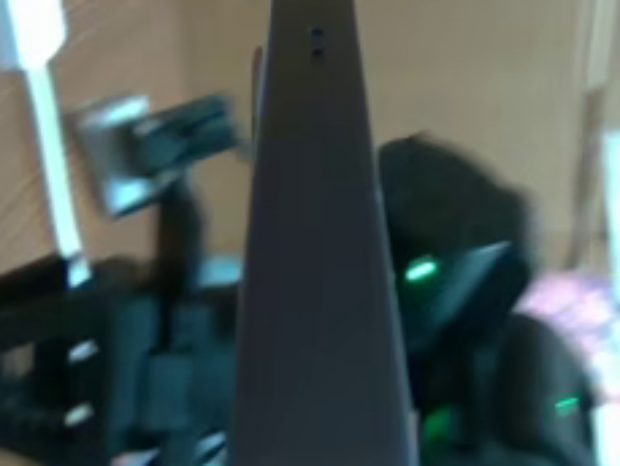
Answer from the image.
(1) Along the viewing direction, how far away is the surface at (515, 134)? Answer in cm. A rough figure will do.
Solution: about 94 cm
(2) How far off is the surface at (388, 25) from the surface at (120, 196)? Answer in cm. A rough figure will do.
Solution: about 65 cm
(3) Work out which of the surface at (196, 364) and the surface at (388, 25) is closer to the camera.
Solution: the surface at (196, 364)
(4) Which is further into the scene, the surface at (607, 44) or the surface at (55, 90)?
Solution: the surface at (607, 44)
(5) What distance is the surface at (120, 196) from the camera at? Answer in cm. A rough figure will do.
Solution: about 31 cm
(6) Estimate the real-world distance between the surface at (607, 44) and the surface at (196, 364). Answer in cm. A rough figure will do.
Solution: about 72 cm
(7) how far away is the surface at (399, 144) from the camera in this shot
Answer in cm. A rough figure will do.
Solution: about 32 cm
(8) Give me the direct distance from the surface at (399, 144) to the surface at (515, 134). Answer in cm. A rough figure will do.
Solution: about 65 cm
